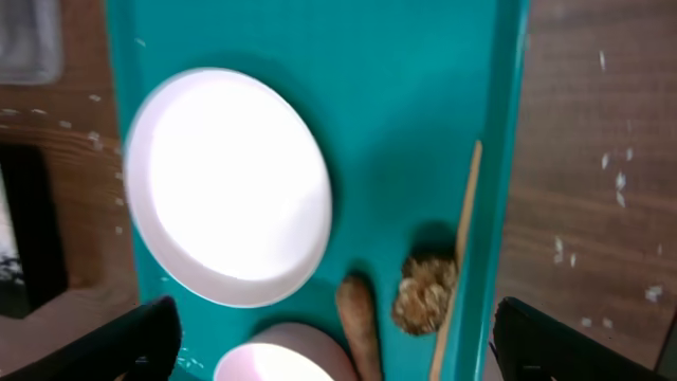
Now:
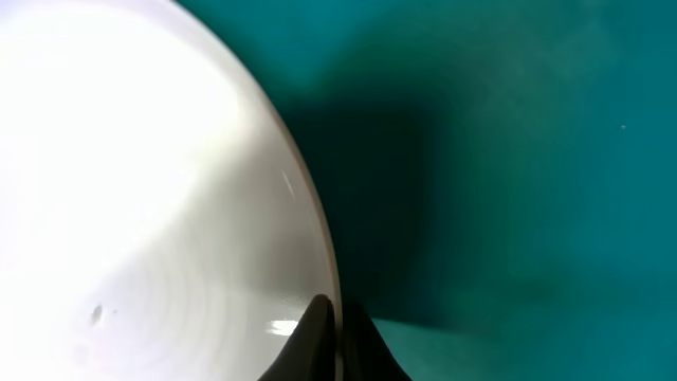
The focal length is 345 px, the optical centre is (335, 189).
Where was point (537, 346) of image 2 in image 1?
[410, 178]
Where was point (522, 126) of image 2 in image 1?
[396, 88]
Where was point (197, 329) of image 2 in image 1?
[274, 183]
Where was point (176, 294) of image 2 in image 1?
[265, 168]
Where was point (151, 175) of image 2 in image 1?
[255, 117]
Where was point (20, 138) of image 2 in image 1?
[200, 105]
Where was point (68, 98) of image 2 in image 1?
[221, 87]
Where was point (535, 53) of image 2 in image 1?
[398, 60]
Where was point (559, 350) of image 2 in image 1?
[418, 179]
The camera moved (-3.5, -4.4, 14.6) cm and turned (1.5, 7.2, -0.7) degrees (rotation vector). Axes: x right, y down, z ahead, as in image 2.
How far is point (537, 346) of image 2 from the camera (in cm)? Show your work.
In image 1: (410, 178)
Lens distortion: small
With the camera's turn undone = (410, 178) rotated by (-1.5, -7.2, 0.7) degrees = (366, 188)
Shift in x = 366 - 537 = -171 px
Pixels from centre = 366 - 335 = 31 px
Depth = (focal length * move right - pixels from centre * move ahead) / shift = (345 * (-3.5) - 31 * 14.6) / (-171) = (-1207.5 - 452.6) / (-171) = -1660.1 / (-171) = 9.7 cm
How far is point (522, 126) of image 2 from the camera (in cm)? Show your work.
In image 1: (396, 88)
Lens distortion: small
With the camera's turn undone = (396, 88) rotated by (-1.5, -7.2, 0.7) degrees = (353, 100)
Shift in x = 353 - 522 = -169 px
Pixels from centre = 353 - 335 = 18 px
Depth = (focal length * move right - pixels from centre * move ahead) / shift = (345 * (-3.5) - 18 * 14.6) / (-169) = (-1207.5 - 262.8) / (-169) = -1470.3 / (-169) = 8.7 cm
